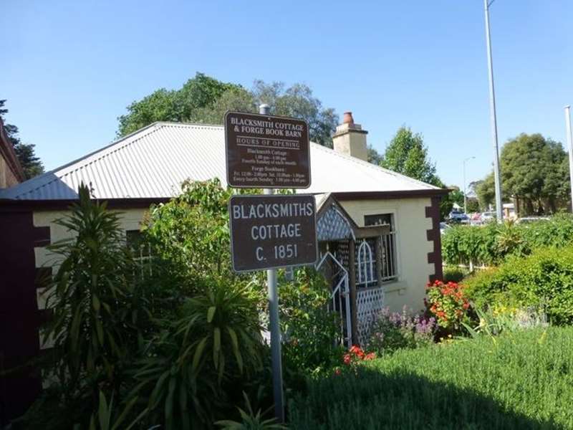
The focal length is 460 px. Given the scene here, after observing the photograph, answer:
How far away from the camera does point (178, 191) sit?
7.31 meters

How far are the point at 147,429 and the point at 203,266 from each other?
7.69ft

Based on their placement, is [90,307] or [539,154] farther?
[539,154]

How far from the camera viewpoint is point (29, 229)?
6.23 meters

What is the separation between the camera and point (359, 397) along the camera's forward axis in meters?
3.03

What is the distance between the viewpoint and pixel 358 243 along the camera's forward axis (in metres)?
8.46

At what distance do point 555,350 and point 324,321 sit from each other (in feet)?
7.05

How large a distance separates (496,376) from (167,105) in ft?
126

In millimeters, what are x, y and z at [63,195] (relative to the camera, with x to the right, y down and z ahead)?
(-3205, -283, 6574)

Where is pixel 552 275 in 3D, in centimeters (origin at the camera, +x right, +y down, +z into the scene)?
(438, 100, 753)

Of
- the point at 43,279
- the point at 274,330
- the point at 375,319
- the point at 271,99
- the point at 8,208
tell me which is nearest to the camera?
the point at 274,330

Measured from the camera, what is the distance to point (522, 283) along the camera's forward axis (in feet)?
25.8

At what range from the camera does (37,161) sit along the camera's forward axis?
52.7 metres

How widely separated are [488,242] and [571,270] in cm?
1035

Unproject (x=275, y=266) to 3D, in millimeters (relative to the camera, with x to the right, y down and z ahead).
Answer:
(-75, 344, 3078)

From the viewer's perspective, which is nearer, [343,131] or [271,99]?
[343,131]

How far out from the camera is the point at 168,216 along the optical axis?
5.41 m

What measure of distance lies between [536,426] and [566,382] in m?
1.01

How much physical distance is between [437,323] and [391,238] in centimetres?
223

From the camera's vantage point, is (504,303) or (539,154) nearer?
(504,303)

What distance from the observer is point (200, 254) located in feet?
17.3

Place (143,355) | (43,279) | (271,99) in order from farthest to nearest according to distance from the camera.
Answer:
(271,99)
(43,279)
(143,355)

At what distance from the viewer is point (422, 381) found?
3.24m
